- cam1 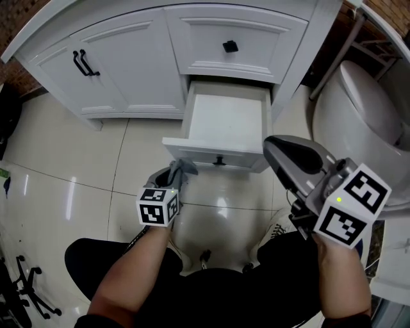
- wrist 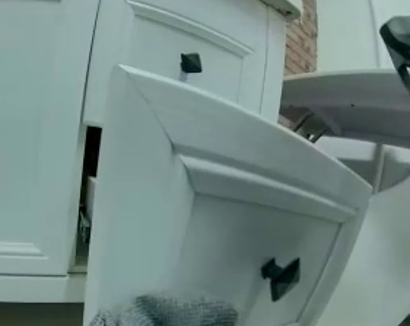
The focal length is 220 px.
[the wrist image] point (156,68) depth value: 326 mm
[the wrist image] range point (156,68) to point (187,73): 45 mm
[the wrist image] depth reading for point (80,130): 269 mm
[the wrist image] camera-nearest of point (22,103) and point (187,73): Point (22,103)
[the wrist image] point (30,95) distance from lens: 228 mm
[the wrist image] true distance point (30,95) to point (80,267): 257 mm
